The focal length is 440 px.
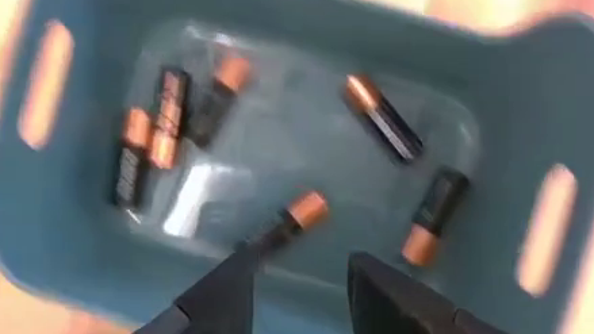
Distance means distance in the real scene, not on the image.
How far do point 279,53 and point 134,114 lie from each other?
0.255ft

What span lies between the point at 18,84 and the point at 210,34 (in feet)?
0.331

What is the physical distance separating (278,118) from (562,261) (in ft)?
0.443

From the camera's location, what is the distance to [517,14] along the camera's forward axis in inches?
9.28

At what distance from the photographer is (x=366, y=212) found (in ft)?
0.735

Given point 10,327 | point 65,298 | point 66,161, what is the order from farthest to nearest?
point 10,327 > point 66,161 > point 65,298

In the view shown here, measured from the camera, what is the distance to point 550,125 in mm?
182

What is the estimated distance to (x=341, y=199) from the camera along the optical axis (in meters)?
0.224

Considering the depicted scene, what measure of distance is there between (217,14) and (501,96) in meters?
0.139

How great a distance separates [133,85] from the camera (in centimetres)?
21.5

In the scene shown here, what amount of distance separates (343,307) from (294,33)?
0.137 metres

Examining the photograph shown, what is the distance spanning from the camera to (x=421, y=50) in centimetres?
20.6

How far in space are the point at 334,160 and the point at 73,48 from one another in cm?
12.8

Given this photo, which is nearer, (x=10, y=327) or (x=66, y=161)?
(x=66, y=161)

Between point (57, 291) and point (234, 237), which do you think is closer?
point (57, 291)

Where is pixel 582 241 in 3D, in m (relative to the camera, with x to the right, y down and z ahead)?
(0.096, 0.025, 0.153)

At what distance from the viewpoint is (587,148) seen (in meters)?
0.163

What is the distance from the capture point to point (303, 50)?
22.4 centimetres

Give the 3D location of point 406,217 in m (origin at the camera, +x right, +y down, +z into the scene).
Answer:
(0.055, 0.026, 0.225)

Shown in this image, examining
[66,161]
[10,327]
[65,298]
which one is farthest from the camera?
[10,327]

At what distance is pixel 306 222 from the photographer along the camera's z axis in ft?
0.698

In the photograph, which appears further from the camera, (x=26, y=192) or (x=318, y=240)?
(x=318, y=240)

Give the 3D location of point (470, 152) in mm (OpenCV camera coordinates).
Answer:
(86, -7, 227)
